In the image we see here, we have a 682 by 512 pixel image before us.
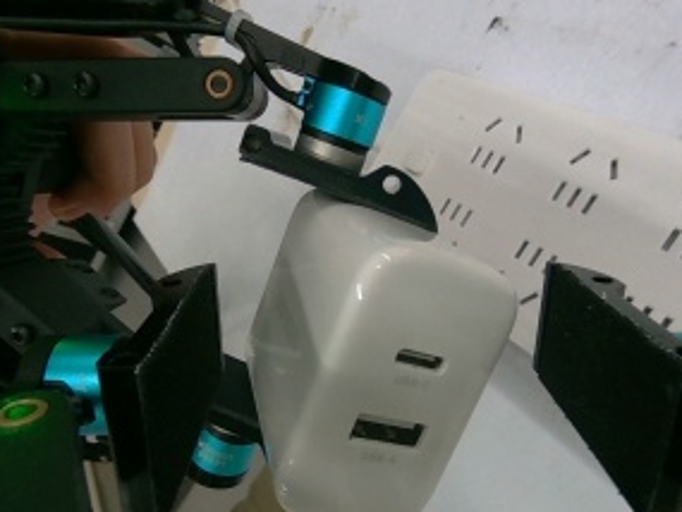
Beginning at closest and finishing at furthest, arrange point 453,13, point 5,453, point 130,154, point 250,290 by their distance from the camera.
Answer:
point 5,453 < point 130,154 < point 453,13 < point 250,290

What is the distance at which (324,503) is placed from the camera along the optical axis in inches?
2.70

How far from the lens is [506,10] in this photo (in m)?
0.273

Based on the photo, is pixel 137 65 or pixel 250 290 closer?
pixel 137 65

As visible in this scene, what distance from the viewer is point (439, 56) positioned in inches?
11.68

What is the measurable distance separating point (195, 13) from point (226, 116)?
0.018 m

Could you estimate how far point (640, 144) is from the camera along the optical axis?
0.592 ft

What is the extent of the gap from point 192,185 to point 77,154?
0.323 m

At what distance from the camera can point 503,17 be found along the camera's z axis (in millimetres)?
273

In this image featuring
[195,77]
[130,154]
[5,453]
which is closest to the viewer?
[5,453]

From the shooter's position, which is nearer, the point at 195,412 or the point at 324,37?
the point at 195,412

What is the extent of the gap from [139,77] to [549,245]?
0.155 meters

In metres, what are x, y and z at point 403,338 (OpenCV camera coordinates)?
(0.007, 0.010, 0.063)

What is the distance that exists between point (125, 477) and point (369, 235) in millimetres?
49

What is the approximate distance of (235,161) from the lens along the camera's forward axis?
414 mm

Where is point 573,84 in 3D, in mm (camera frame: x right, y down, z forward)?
(103, -76, 235)

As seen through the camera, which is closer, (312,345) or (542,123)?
(312,345)

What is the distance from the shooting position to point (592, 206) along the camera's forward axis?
185 millimetres

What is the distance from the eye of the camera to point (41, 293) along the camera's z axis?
97 millimetres

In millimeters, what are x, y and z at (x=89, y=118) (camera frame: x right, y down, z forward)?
(-43, -24, 88)

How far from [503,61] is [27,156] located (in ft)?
0.762

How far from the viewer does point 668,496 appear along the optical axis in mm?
75

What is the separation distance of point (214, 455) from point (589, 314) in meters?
0.075
